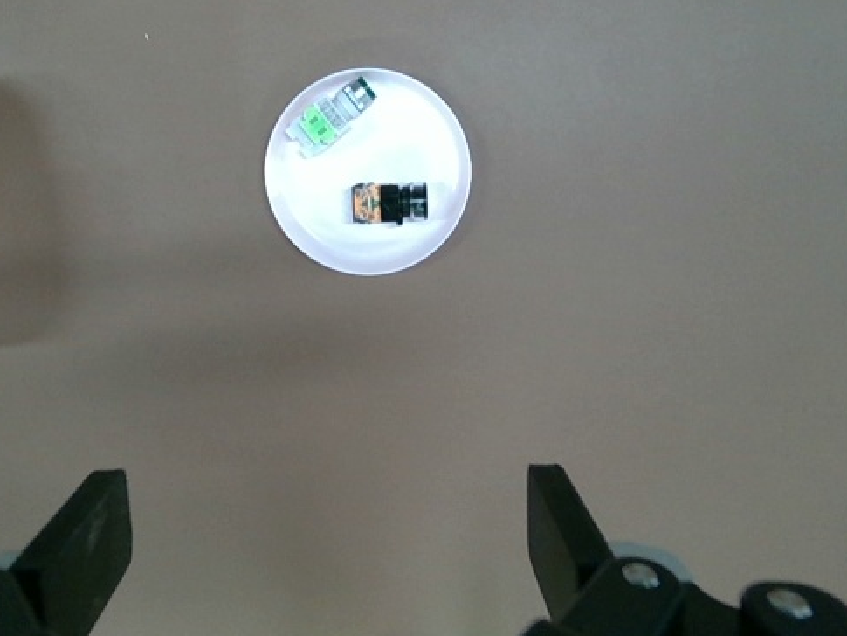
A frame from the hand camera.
width of the small white plate near <409, 138> = 18.5 cm
the small white plate near <409, 138> camera depth = 61.3 cm
